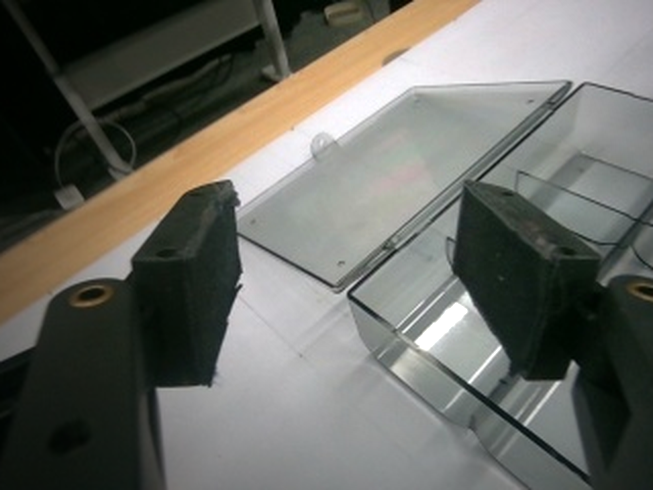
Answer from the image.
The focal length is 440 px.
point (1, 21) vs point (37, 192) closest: point (1, 21)
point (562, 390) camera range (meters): 0.18
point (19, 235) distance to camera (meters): 1.44
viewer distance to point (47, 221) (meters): 1.45
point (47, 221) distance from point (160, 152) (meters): 0.44
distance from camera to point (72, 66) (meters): 1.31
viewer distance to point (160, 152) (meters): 1.61
